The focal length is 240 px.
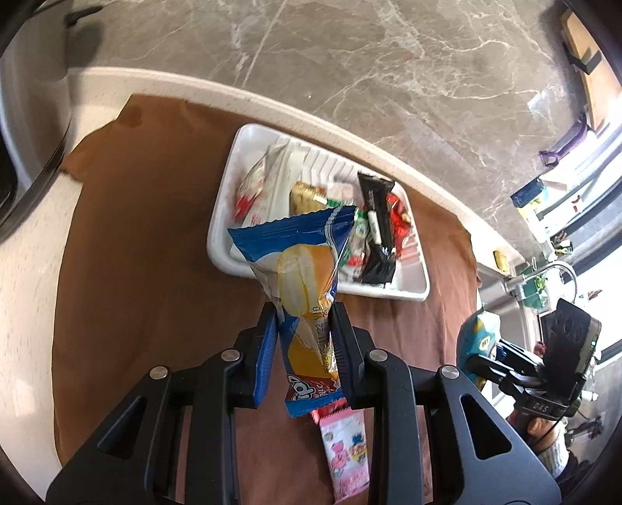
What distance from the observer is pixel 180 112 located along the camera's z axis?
0.759 ft

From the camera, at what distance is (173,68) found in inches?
8.12

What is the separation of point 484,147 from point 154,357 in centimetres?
53.5

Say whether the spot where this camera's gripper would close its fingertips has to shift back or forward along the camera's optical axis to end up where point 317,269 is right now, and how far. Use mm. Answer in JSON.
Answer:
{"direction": "back", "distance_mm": 26}

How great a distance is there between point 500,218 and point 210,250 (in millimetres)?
696

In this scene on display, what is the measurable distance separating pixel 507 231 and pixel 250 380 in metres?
0.82

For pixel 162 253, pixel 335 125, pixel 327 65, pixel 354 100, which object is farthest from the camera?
pixel 335 125

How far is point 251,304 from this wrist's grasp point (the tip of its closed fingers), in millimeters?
89

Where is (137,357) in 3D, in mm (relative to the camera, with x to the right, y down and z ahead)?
(-127, 80, 139)

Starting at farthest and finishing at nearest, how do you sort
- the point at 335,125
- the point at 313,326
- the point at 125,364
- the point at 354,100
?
the point at 335,125 > the point at 354,100 > the point at 125,364 > the point at 313,326

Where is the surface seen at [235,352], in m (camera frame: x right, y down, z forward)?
(-0.025, 0.036, 0.079)

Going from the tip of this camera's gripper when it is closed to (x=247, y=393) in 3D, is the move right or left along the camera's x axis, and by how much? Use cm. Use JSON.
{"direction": "left", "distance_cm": 1.8}

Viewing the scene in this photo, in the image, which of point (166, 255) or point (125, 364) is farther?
point (166, 255)

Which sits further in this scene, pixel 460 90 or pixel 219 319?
pixel 460 90

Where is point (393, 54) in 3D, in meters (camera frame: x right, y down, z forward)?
(0.106, -0.239, 0.206)

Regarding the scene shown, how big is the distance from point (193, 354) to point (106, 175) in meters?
0.19

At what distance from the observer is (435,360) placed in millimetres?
285

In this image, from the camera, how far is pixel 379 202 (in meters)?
0.28

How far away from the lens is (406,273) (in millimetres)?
320

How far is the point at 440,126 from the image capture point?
294mm

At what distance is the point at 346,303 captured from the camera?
255 millimetres

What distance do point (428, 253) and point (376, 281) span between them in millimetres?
182

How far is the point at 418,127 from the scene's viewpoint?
0.30 meters

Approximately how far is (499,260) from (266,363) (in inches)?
35.19

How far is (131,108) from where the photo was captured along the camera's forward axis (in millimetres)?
199

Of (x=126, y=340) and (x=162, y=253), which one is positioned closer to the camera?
(x=126, y=340)

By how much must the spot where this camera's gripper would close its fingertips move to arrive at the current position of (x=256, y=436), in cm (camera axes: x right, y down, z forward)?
(-4.0, 11.6, 2.2)
